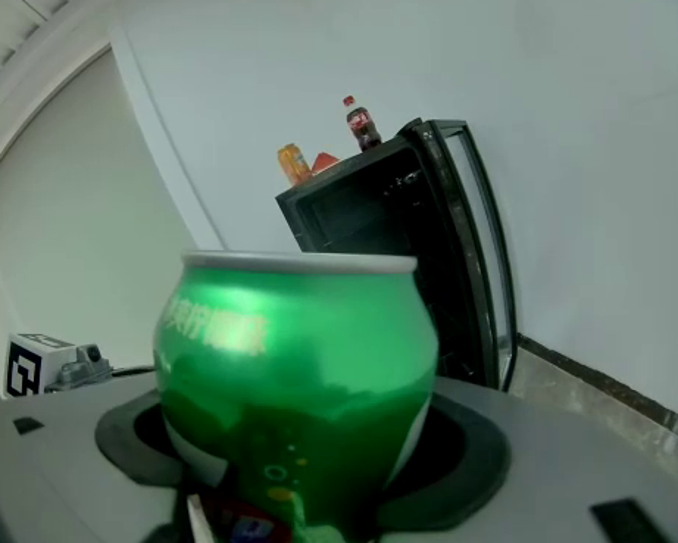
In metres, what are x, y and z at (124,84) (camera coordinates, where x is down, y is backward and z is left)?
(-0.876, -0.529, 0.956)

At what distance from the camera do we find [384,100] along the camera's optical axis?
0.701 meters

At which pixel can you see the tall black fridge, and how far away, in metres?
[411, 240], 0.822 metres

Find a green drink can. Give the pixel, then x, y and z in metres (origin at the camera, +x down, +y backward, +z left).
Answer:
(293, 402), at (0.044, -0.067, 0.014)

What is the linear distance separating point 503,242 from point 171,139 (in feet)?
4.525

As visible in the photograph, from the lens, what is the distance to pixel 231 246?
0.830 metres

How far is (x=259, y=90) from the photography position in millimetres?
659

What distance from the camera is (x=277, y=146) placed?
2.403 feet

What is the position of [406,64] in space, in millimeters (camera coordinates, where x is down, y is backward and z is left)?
(-765, -642, -286)

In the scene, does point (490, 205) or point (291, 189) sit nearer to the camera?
point (291, 189)

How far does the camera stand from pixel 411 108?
0.709 meters

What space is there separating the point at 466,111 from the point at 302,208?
2.339 feet

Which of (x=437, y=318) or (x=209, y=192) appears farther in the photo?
(x=437, y=318)

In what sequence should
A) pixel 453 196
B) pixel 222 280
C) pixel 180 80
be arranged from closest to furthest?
1. pixel 222 280
2. pixel 453 196
3. pixel 180 80

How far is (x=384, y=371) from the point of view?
7.9 centimetres

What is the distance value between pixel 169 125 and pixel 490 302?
4.271ft

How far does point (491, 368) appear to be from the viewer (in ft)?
2.066

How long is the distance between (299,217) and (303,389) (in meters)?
0.488

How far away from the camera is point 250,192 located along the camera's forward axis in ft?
2.537
